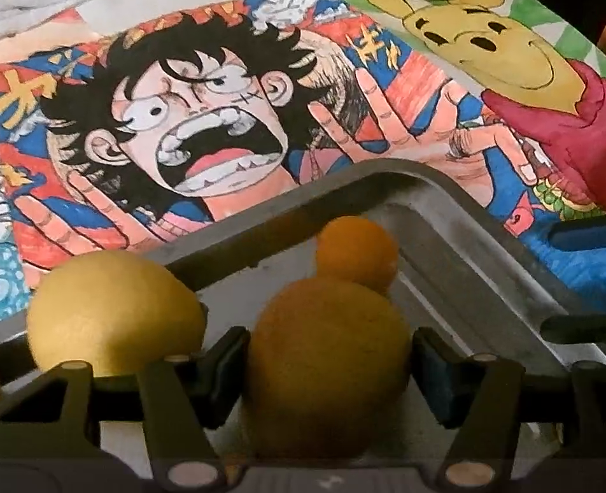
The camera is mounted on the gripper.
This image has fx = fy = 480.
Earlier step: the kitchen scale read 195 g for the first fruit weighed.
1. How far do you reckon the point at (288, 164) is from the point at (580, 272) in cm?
approximately 16.2 centimeters
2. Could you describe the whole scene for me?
A black gripper reaches over a grey metal tray with three round yellow and orange fruits. Behind the tray are brightly coloured cartoon drawings, including a shouting character with messy black hair and a smiling yellow bear in red.
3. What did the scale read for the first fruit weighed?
195 g
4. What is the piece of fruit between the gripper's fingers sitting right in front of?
A small orange fruit
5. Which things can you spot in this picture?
Three round fruits, a metal tray, colourful cartoon drawings and black gripper fingers
